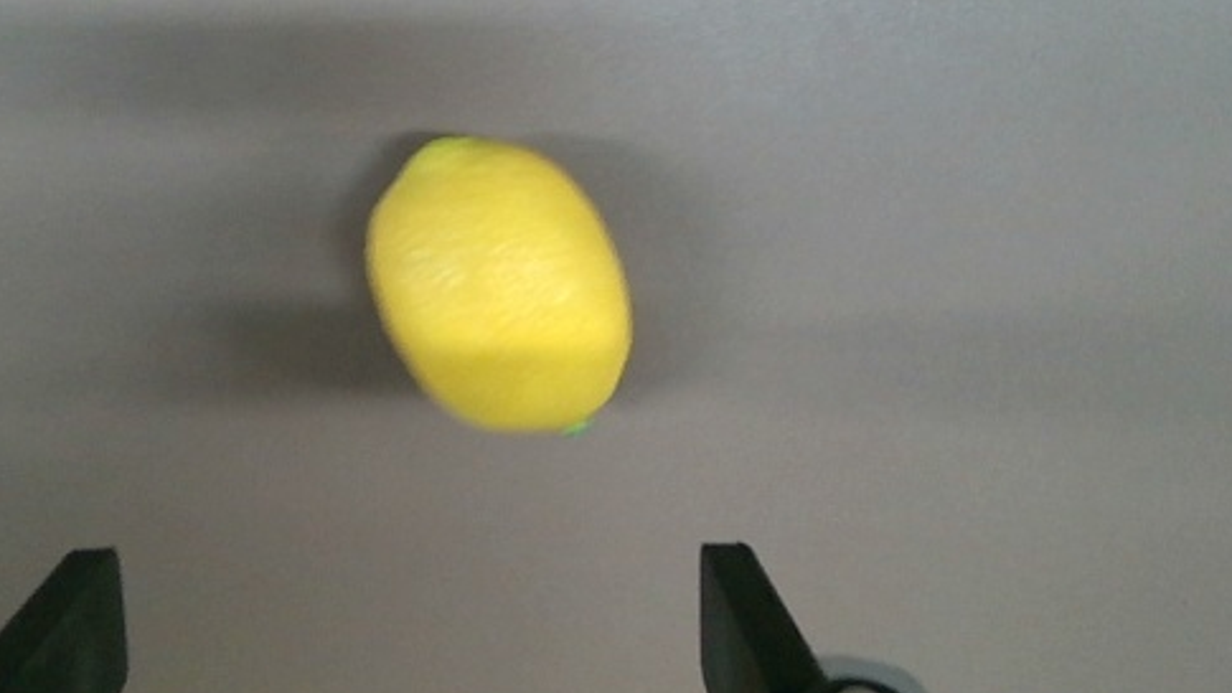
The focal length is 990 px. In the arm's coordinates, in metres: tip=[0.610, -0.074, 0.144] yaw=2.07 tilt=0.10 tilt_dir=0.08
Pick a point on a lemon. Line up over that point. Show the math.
Lemon: at (501, 283)
Going straight down, the gripper lands at: (446, 367)
Offset right in the picture ~ 0.014 m
Offset up in the picture ~ 0.023 m
Picture right, in the arm's axes = (cos(yaw), sin(yaw)) = (cos(2.07), sin(2.07)) = (-0.479, 0.878)
Picture up, in the arm's axes = (-sin(yaw), cos(yaw)) = (-0.878, -0.479)
Move = offset right * picture right + offset up * picture up = 0.014 * (-0.479, 0.878) + 0.023 * (-0.878, -0.479) = (-0.027, 0.001) m
New position = tip + move = (0.610, -0.074) + (-0.027, 0.001) = (0.583, -0.073) m
Distance to move = sqrt((-0.027)**2 + 0.001**2) = 0.027 m
Lined up before moving (within 0.02 m)? 0.027 >= 0.02, so no
